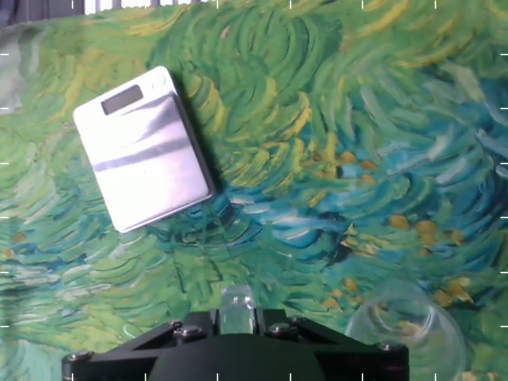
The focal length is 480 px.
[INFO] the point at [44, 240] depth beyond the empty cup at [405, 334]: 3.3 inches
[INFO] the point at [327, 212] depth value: 16.2 inches
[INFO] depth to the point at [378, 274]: 15.9 inches
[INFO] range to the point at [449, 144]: 15.1 inches
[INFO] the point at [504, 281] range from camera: 15.0 inches
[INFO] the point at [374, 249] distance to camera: 15.9 inches
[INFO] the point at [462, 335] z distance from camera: 15.4 inches
